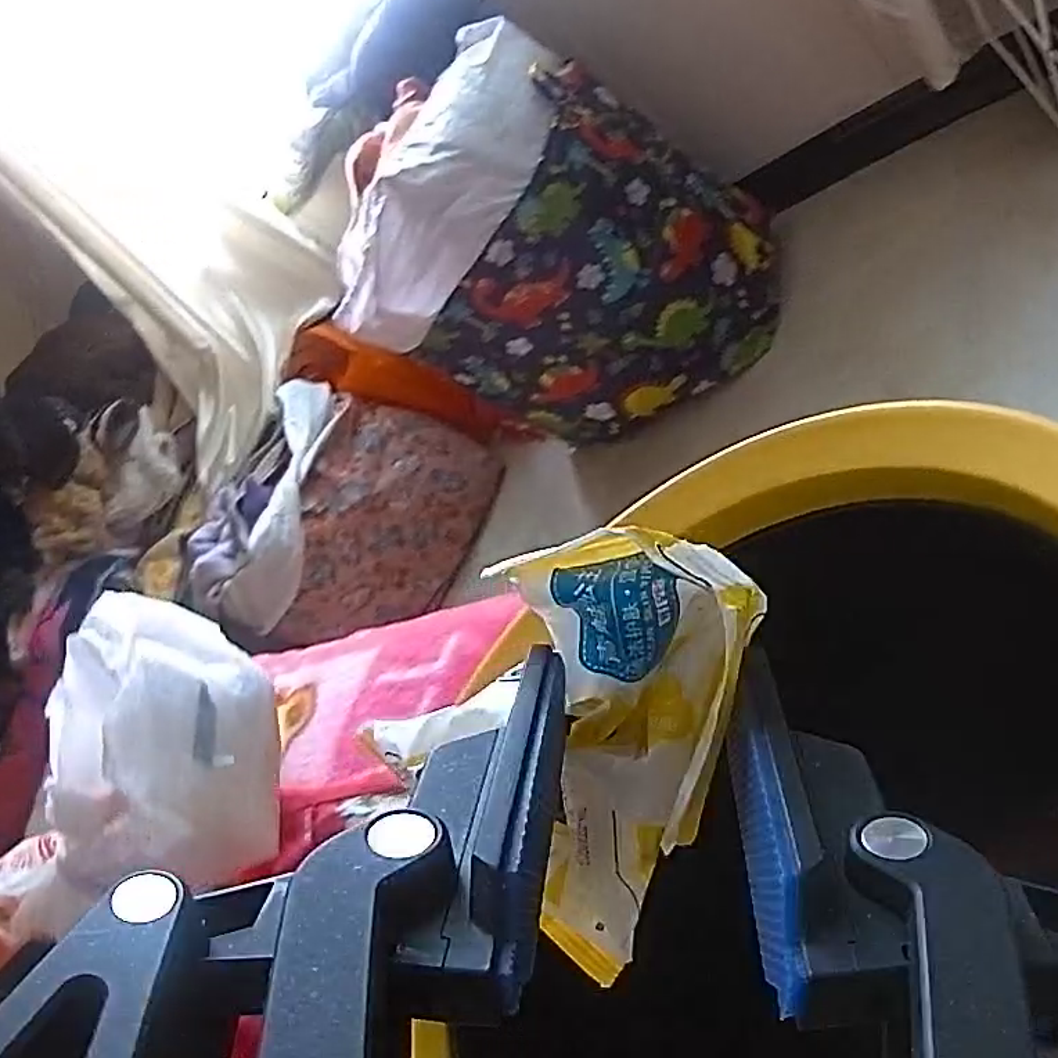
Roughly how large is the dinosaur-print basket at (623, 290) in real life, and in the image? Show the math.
Real size ≈ 49.5 cm
Edges: (555, 435), (678, 153)
Apparent size = sqrt((678 - 555)^2 + (435 - 153)^2) = 308 px
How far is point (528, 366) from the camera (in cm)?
125.5
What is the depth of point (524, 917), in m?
0.078
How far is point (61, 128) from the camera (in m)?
1.437
